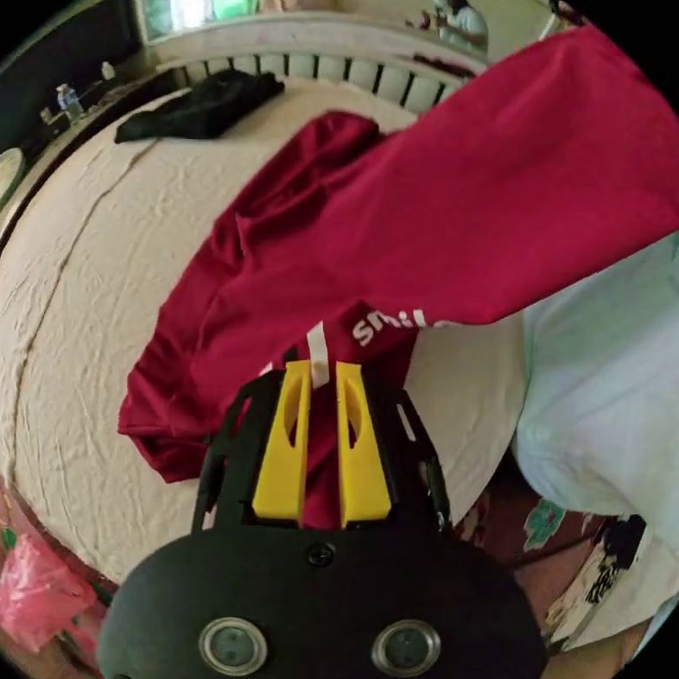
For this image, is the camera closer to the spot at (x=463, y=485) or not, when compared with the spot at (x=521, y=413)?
yes
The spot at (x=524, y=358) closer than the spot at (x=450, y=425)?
no
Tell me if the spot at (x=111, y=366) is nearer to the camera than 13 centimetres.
no
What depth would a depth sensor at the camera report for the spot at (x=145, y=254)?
approximately 27.6 centimetres
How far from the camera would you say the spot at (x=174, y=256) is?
approximately 28.1 centimetres
